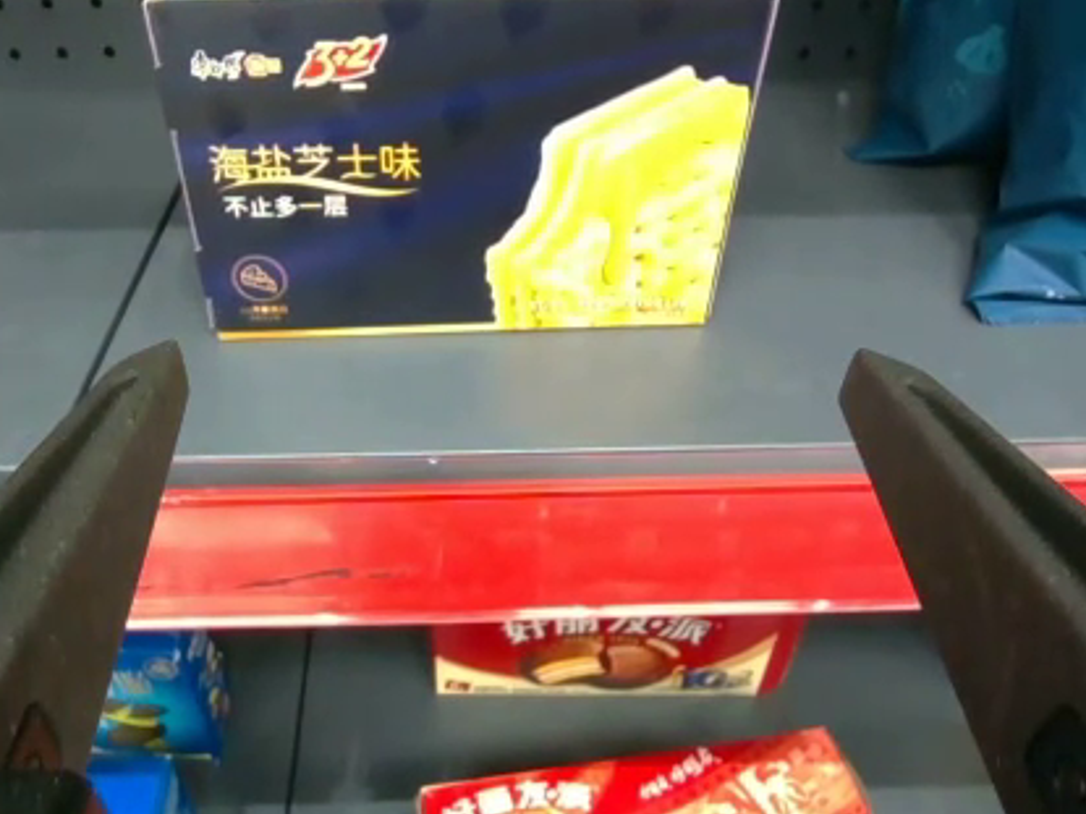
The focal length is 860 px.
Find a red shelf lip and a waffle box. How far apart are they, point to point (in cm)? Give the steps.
Red shelf lip: at (430, 553), depth ~ 29.7 cm
Waffle box: at (459, 124), depth ~ 30.2 cm
Gap in the image plane ~ 15.1 cm
Depth gap = 30.2 - 29.7 = 0.5 cm
Total distance = sqrt(gap in the image plane**2 + depth gap**2) = sqrt(15.1**2 + 0.5**2) = 15.1 cm
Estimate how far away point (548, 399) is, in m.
0.312
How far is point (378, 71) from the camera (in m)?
0.289
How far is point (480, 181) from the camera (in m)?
0.316
